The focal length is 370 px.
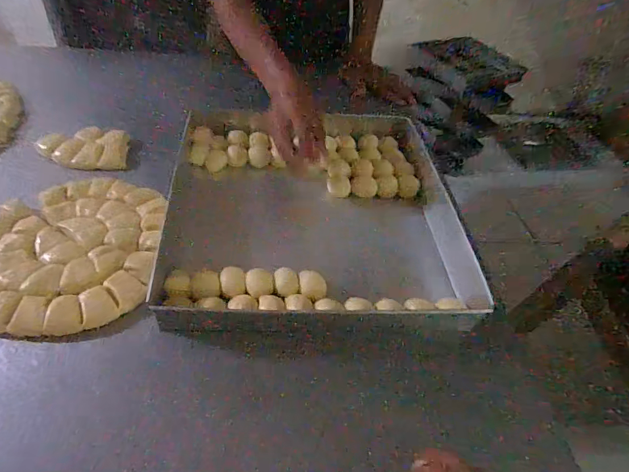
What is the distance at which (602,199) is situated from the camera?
41.6 centimetres

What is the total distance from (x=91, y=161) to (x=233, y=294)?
373mm

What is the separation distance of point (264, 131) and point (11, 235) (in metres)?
0.435

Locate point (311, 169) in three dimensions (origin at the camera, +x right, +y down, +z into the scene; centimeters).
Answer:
(-0.8, -11.8, 66.0)

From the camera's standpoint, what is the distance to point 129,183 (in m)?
0.569

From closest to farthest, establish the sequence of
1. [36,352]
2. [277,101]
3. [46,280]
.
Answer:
[36,352] < [46,280] < [277,101]

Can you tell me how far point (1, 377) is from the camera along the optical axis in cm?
37.5

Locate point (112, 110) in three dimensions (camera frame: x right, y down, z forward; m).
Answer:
(-0.381, -0.237, 0.661)

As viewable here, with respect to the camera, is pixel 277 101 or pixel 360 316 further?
pixel 277 101

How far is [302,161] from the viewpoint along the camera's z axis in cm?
66.8

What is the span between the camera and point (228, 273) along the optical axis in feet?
1.592

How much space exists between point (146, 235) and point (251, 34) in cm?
41.9

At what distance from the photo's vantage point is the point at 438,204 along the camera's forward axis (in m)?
0.629

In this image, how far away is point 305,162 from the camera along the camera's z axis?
0.666m

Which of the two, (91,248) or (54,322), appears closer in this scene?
(54,322)

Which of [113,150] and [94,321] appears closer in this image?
[94,321]

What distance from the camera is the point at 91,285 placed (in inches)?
17.83

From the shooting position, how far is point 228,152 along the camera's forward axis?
26.07 inches

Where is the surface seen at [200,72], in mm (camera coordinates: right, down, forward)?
(-212, -301, 664)

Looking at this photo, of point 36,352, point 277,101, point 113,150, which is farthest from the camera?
point 277,101

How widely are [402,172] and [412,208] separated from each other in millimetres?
75

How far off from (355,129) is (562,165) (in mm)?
360
